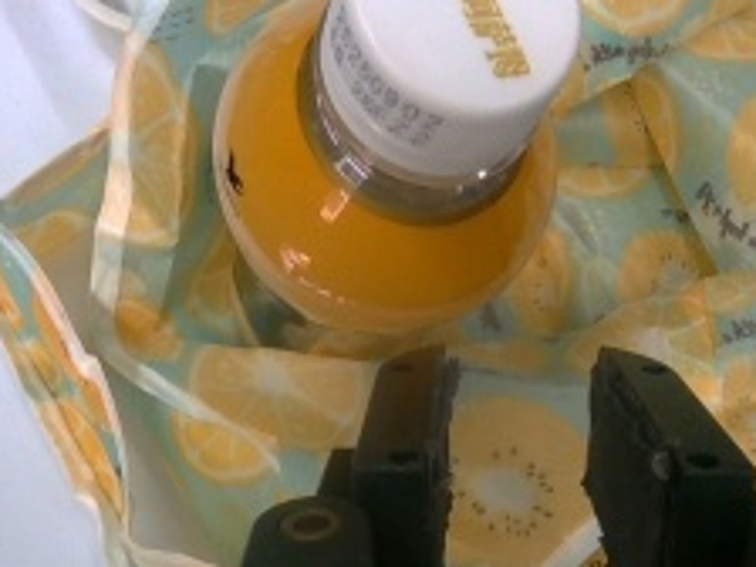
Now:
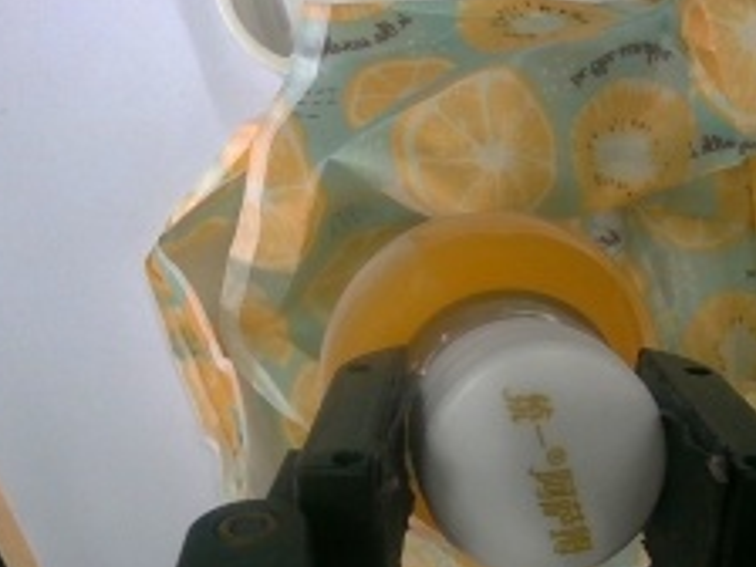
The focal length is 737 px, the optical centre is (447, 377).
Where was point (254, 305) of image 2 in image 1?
[132, 303]
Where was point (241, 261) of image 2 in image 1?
[111, 237]
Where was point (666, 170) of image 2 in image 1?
[563, 87]
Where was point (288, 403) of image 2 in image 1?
[188, 395]
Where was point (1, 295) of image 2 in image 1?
out of view
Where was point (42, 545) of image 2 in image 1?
out of view
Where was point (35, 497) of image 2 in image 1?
out of view
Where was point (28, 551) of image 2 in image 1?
out of view
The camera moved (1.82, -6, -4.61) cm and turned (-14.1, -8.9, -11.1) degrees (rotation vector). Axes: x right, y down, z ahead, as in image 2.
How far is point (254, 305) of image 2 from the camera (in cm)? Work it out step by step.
Same point in image 1: (132, 303)
Lens distortion: small
Corrected for the turn = (132, 303) rotated by (14.1, 8.9, 11.1) degrees = (282, 70)
Shift in y = 70 - 305 = -235 px
Pixels from centre = 70 - 377 = -307 px
Depth = (focal length * move down - pixels from centre * move ahead) / shift = (737 * (-6) - (-307) * (-4.61)) / (-235) = (-4422 - 1415.27) / (-235) = -5837.27 / (-235) = 24.8 cm
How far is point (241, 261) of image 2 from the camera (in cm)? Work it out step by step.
Same point in image 1: (111, 237)
Lens distortion: small
Corrected for the turn = (111, 237) rotated by (14.1, 8.9, 11.1) degrees = (269, -5)
Shift in y = -5 - 261 = -266 px
Pixels from centre = -5 - 377 = -382 px
Depth = (focal length * move down - pixels from centre * move ahead) / shift = (737 * (-6) - (-382) * (-4.61)) / (-266) = (-4422 - 1761.02) / (-266) = -6183.02 / (-266) = 23.2 cm
